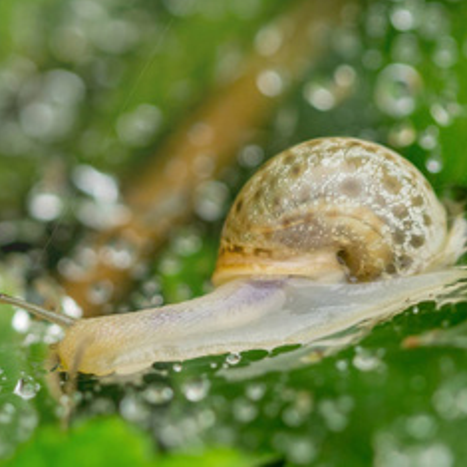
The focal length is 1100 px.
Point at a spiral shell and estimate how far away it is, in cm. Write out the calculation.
Pixel: (336, 217)
Edges: (225, 223), (464, 223)
Apparent size = 464 - 225 = 239 px
Physical size ≈ 1.2 cm
Distance from the camera = focal length × physical size / apparent size = 1100 × 1.2 / 239 = 5.5 cm
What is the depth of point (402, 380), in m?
0.040
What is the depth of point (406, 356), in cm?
4.1
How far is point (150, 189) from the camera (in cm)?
7.0
